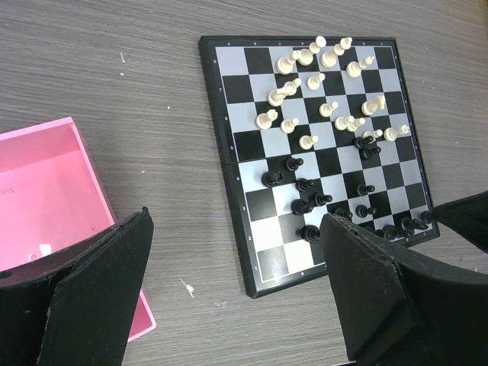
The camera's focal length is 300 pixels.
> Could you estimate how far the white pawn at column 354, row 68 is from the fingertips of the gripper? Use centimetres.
around 31.2 cm
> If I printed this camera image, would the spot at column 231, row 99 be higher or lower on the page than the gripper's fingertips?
higher
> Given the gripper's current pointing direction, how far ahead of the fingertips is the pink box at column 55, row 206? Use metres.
around 0.075 m
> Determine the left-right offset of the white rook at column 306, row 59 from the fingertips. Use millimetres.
78 mm to the right
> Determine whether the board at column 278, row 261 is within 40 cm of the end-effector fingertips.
yes
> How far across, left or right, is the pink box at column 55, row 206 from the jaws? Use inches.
6.5 in to the left
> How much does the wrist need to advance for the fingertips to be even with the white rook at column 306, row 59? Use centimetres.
around 25.6 cm
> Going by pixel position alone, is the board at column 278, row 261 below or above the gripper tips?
below
